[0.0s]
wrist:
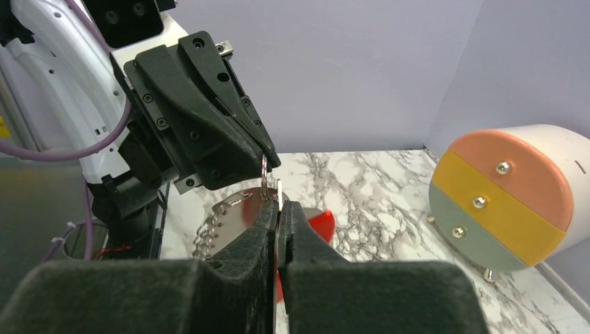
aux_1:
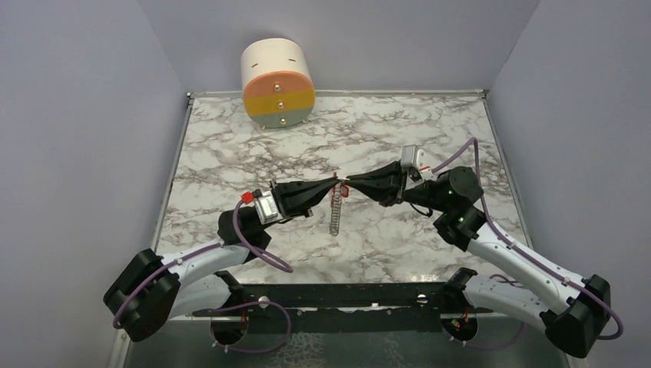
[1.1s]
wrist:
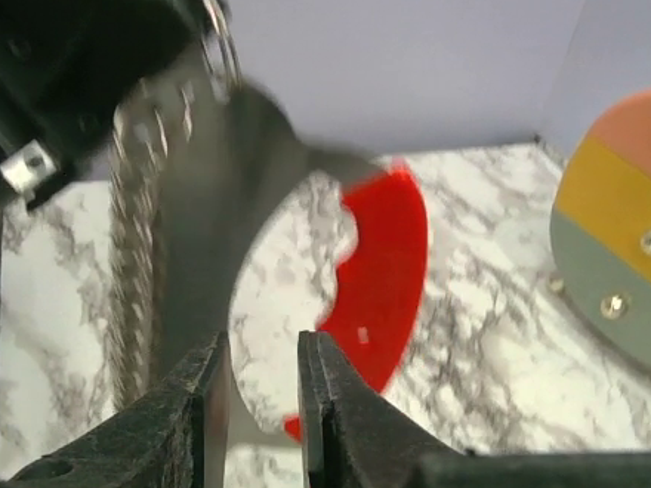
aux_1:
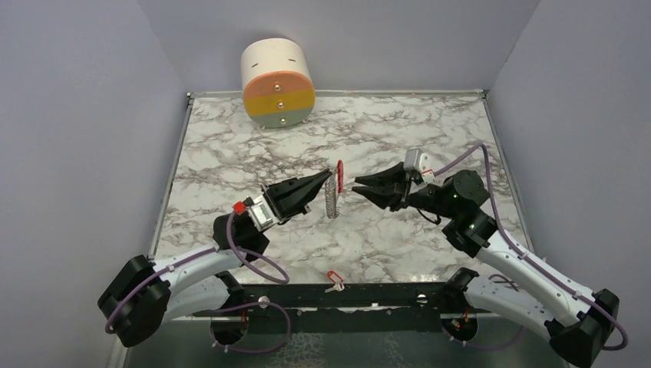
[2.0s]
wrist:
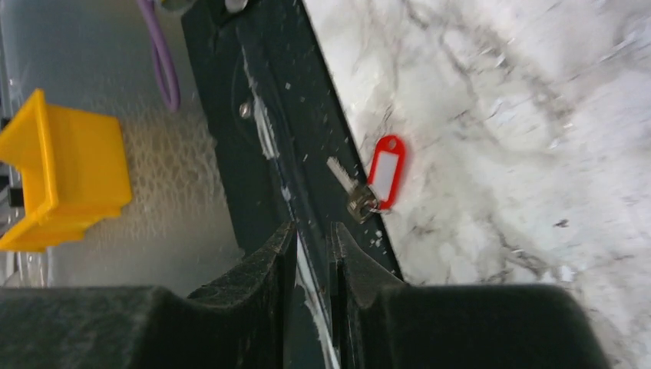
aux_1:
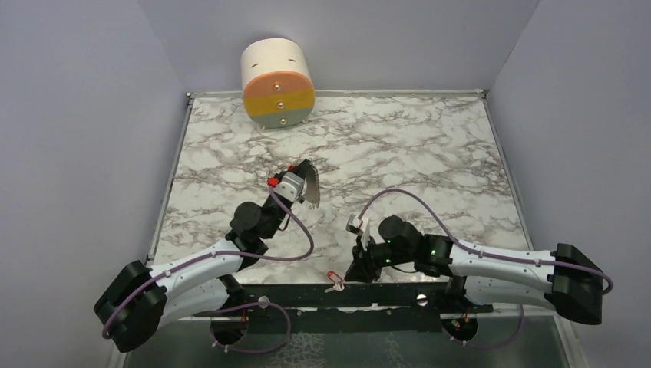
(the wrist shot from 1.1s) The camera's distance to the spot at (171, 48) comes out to 15.7 cm.
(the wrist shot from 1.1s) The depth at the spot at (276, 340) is 58.4 cm.
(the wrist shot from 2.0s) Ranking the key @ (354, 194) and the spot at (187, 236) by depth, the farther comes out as the spot at (187, 236).
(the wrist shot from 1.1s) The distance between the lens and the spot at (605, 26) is 83.4 cm.
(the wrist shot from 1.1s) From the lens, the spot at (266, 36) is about 74.7 cm away.
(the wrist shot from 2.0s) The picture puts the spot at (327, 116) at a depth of 24.2 cm.
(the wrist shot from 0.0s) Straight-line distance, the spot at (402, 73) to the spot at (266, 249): 80.5 cm.
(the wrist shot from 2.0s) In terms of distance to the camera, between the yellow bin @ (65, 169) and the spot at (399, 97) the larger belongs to the yellow bin @ (65, 169).
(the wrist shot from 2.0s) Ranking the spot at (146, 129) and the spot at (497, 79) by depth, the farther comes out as the spot at (146, 129).
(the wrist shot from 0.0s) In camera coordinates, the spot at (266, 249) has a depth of 8.8 cm.
